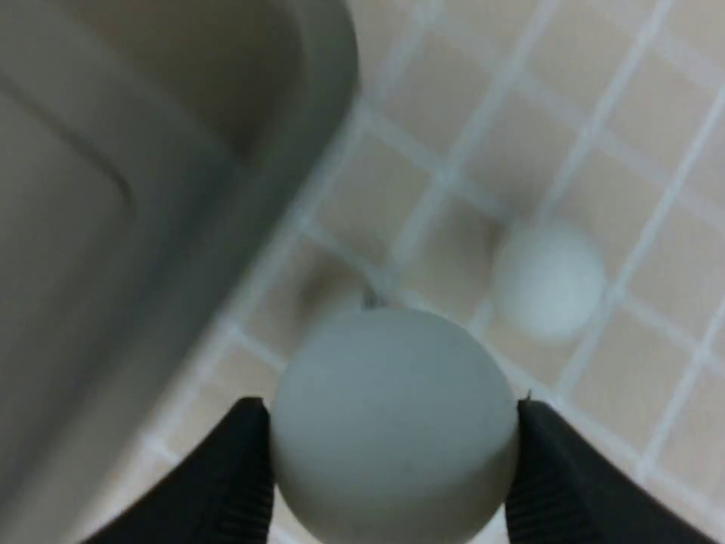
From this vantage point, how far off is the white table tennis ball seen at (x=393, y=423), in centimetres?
Somewhere near 9.6 centimetres.
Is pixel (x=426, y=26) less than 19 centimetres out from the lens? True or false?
False
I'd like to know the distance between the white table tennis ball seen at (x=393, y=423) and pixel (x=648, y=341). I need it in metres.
Roughly 0.210 metres.
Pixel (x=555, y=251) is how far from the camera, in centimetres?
Somewhere near 25.4 centimetres.
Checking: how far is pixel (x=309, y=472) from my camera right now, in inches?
Close to 3.8 inches.
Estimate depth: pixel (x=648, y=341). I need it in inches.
The depth is 10.8 inches.
